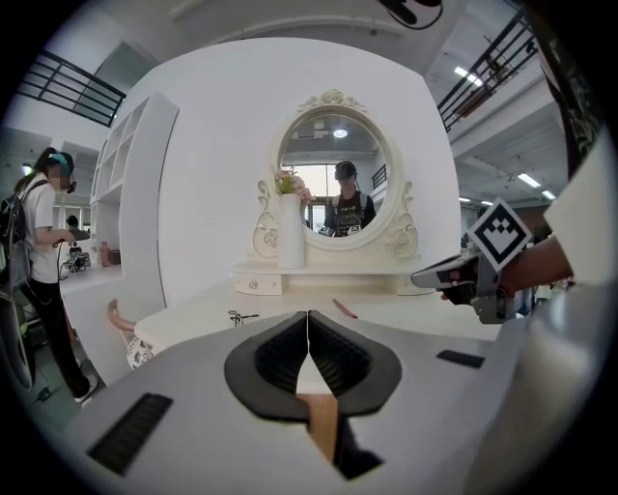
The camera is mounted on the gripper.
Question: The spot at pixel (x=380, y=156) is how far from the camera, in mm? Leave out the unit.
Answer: 526

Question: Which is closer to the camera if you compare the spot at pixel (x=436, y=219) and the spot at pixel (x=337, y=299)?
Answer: spot at pixel (x=337, y=299)

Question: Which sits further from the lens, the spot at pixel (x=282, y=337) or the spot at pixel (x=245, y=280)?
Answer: spot at pixel (x=245, y=280)

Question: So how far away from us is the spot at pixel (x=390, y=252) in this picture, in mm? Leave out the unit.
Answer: 524

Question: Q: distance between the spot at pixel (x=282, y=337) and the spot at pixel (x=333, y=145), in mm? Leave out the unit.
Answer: 673

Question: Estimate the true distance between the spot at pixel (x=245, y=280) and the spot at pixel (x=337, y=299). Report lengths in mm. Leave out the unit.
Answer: 302

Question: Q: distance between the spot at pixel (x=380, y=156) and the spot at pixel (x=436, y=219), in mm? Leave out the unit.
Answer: 370

